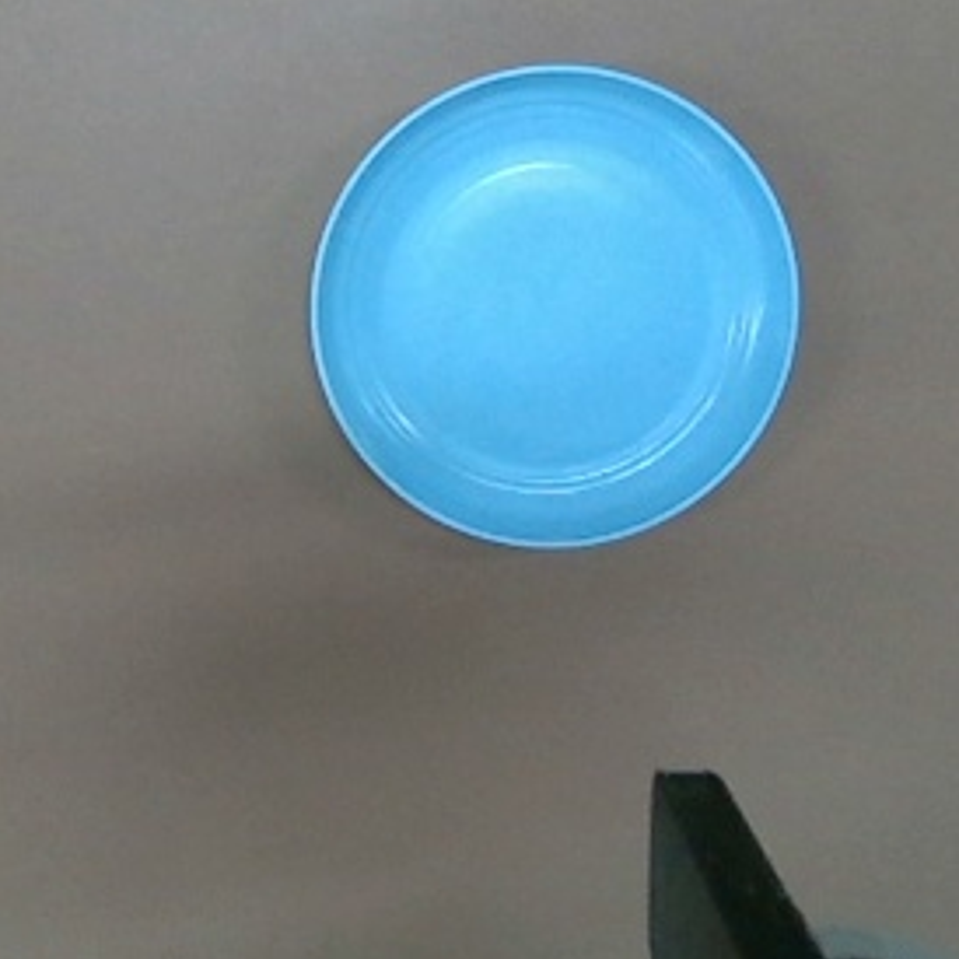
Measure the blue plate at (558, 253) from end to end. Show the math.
Physical size ≈ 19.6 cm
Opposite edges: (313, 306), (796, 306)
Size in the image = 796 - 313 = 483 px
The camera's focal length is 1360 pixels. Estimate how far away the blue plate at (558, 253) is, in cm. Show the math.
Depth = focal length × physical size / size in the image = 1360 × 19.6 / 483 = 55.2 cm
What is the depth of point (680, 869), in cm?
13.5
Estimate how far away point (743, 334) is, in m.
0.560
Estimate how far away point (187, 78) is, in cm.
56.3
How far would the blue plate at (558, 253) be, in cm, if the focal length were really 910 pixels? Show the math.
Depth = focal length × physical size / size in the image = 910 × 19.6 / 483 = 36.9 cm
